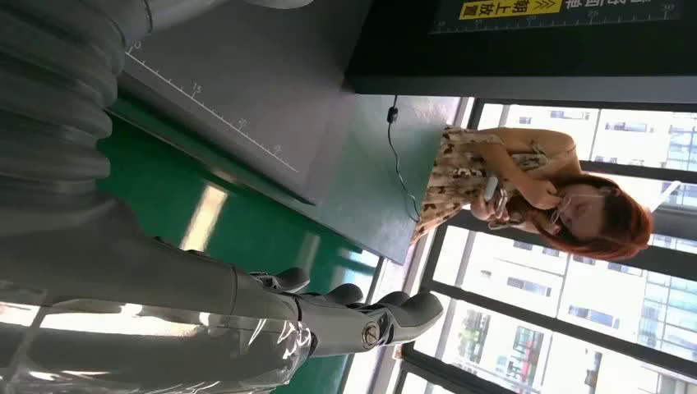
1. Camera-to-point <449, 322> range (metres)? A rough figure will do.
2.0
